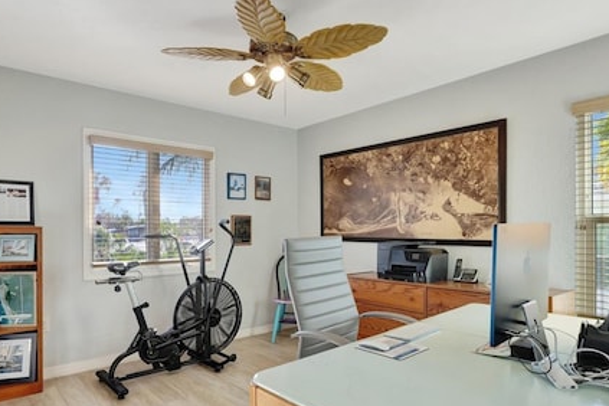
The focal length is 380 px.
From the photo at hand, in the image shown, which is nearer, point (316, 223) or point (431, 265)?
point (431, 265)

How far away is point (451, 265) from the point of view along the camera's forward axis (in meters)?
3.53

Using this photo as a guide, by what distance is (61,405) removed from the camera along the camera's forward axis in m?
2.33

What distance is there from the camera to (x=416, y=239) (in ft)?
12.4

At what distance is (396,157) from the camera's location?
3945 mm

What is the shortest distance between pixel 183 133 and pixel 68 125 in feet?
3.47

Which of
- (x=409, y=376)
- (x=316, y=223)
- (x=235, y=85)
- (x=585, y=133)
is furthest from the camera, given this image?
(x=316, y=223)

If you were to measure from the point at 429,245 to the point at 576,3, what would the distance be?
1.96m

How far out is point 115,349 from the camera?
3.12 metres

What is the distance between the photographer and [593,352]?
1261 mm

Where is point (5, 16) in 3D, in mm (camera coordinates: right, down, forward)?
(-1740, -1079, 2113)

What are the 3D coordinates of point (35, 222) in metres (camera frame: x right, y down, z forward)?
(-2.12, 0.15, 2.76)

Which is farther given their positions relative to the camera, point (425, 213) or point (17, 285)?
point (425, 213)

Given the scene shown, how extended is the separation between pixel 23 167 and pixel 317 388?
2.92m

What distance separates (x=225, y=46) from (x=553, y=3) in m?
1.91

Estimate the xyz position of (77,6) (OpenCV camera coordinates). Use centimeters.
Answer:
(-127, -108, 207)

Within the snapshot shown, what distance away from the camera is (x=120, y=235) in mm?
3264

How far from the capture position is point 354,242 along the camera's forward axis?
4.28m

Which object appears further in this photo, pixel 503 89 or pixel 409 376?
pixel 503 89

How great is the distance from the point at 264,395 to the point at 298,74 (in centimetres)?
187

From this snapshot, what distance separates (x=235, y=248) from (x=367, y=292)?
1485 millimetres

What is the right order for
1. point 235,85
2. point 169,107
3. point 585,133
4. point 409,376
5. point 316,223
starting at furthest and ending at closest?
1. point 316,223
2. point 169,107
3. point 585,133
4. point 235,85
5. point 409,376

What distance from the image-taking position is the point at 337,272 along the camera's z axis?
2329 mm
